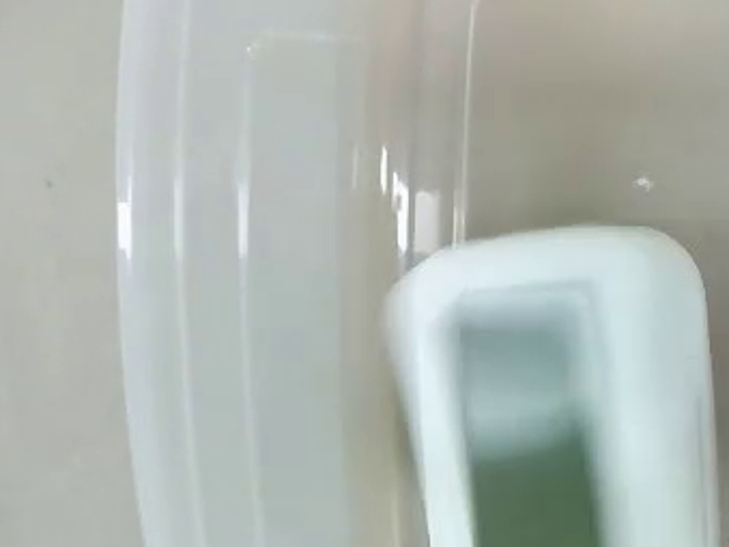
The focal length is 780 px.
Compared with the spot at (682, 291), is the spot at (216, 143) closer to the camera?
no

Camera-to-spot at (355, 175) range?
0.247 meters

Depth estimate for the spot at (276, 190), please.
0.219 meters

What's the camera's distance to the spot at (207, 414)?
0.202 meters

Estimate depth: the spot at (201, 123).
0.193 meters

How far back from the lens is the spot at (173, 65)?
0.183 meters

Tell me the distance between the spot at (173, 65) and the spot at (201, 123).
0.017 meters

